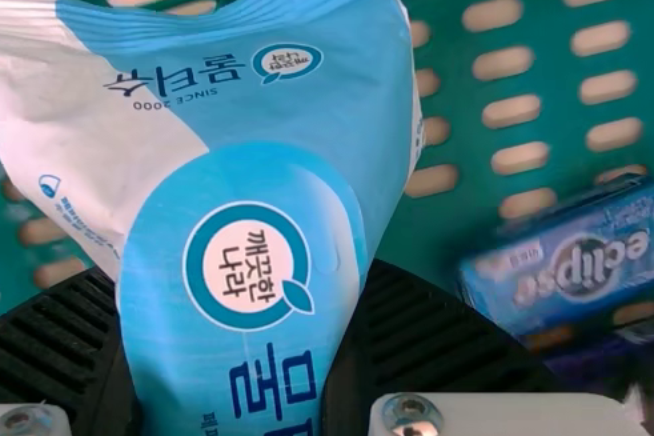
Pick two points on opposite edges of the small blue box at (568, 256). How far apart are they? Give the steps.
Actual size ≈ 3.9 cm
Edges: (549, 208), (592, 312)
Size in pixels = √((592 − 549)² + (312 − 208)²) = 113 px
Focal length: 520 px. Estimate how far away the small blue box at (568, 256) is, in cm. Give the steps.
Depth = focal length × actual size ÷ size in pixels = 520 × 3.9 ÷ 113 = 17.9 cm
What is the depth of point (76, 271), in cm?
20.0
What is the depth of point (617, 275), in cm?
17.9
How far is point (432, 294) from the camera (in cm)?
10.2
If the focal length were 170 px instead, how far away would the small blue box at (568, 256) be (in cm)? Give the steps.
Depth = focal length × actual size ÷ size in pixels = 170 × 3.9 ÷ 113 = 5.9 cm
